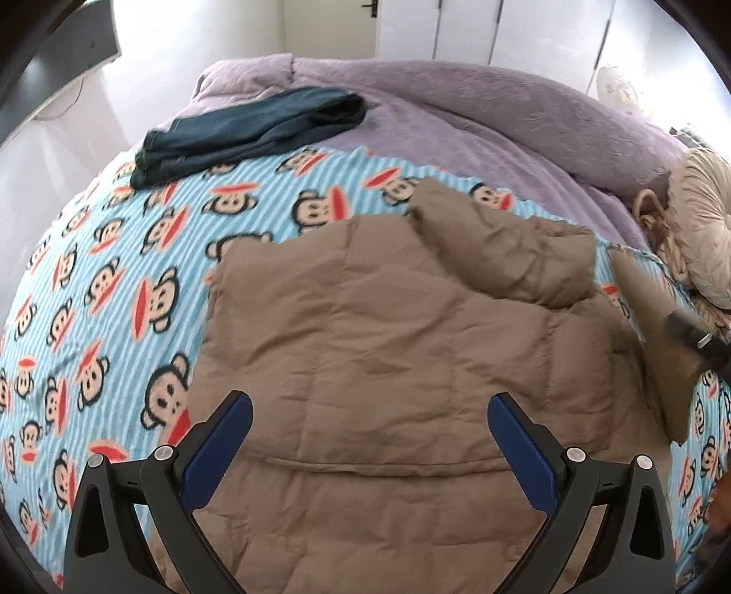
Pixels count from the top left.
### For the log: distance between the spot at (224,230) and the spot at (531,471)?
(A) 34 cm (B) 61 cm
A

### If I'm looking through this camera, how far away is the spot at (531,471)?
(A) 10 cm (B) 7 cm
B

### Is the spot at (364,197) at less than 20 cm from the camera?
(A) No (B) Yes
A

### what is distance of the spot at (434,146) to the camera
(A) 43 cm (B) 81 cm
A

### How far apart are the spot at (292,340) and the spot at (434,146) in real space, point to point?
(A) 73 cm (B) 43 cm (C) 209 cm (D) 124 cm
B

### Which is the far one, the spot at (389,349) or the spot at (224,230)?
(A) the spot at (389,349) (B) the spot at (224,230)
B

### Judging from the image, how far is the spot at (491,522) from the spot at (364,197)?
(A) 57 cm (B) 140 cm (C) 89 cm (D) 36 cm
D

